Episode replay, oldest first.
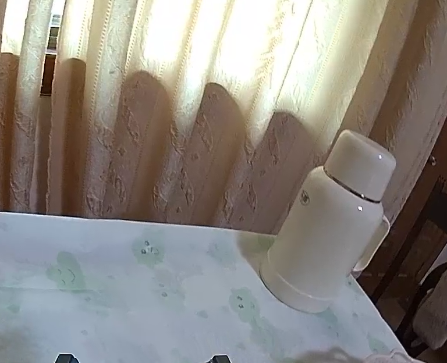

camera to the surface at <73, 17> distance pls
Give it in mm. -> Around 696 millimeters.
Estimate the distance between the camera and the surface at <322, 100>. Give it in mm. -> 1077 millimeters from the camera.
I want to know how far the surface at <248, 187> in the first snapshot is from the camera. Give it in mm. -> It's about 1123 millimeters away.
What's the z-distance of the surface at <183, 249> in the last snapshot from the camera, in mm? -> Somewhere near 498 millimeters.
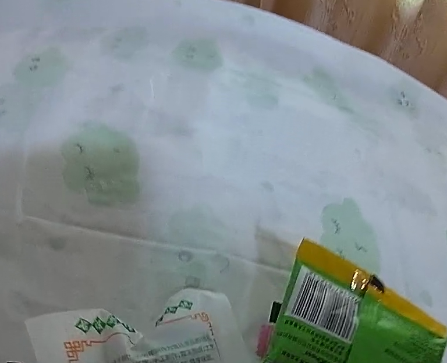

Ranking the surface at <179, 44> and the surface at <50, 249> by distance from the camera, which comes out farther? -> The surface at <179, 44>, I'd say.
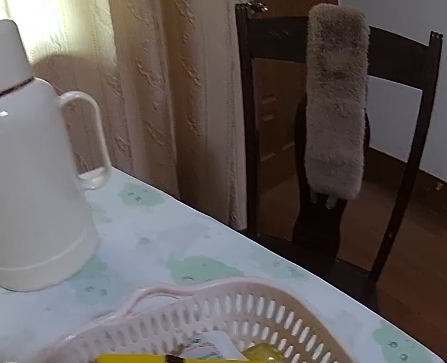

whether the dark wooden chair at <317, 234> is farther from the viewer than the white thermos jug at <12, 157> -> yep
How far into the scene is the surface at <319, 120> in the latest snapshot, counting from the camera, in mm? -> It's 644 millimeters away.
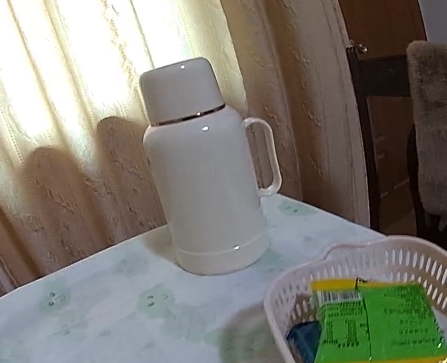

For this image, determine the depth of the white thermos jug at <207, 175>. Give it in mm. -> It's about 388 millimeters away.
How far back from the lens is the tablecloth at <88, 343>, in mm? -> Its depth is about 330 millimeters.
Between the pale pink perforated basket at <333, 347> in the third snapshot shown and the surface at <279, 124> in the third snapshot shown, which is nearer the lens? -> The pale pink perforated basket at <333, 347> in the third snapshot shown is nearer the lens.
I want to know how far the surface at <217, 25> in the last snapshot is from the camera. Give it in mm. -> Maybe 991 millimeters.
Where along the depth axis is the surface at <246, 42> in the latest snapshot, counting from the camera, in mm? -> I'd estimate 1049 millimeters.
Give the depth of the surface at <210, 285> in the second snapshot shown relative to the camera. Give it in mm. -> Maybe 159 millimeters.
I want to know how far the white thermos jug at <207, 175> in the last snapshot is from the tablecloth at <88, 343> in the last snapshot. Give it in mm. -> My estimate is 223 millimeters.
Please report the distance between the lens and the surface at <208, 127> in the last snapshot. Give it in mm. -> I'd estimate 377 millimeters.
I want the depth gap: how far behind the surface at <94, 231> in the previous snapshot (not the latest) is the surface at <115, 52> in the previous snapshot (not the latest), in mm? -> 550 millimeters more distance.
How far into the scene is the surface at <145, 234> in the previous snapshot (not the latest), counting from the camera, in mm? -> The camera is 369 millimeters from the surface at <145, 234> in the previous snapshot (not the latest).
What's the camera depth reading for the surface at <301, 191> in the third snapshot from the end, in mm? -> About 221 millimeters.
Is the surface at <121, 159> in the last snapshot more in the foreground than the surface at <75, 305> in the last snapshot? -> nope
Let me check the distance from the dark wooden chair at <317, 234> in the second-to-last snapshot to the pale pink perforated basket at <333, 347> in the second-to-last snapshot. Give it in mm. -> Roughly 650 millimeters in a straight line.
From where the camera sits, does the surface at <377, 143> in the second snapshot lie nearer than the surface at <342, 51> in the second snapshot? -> yep
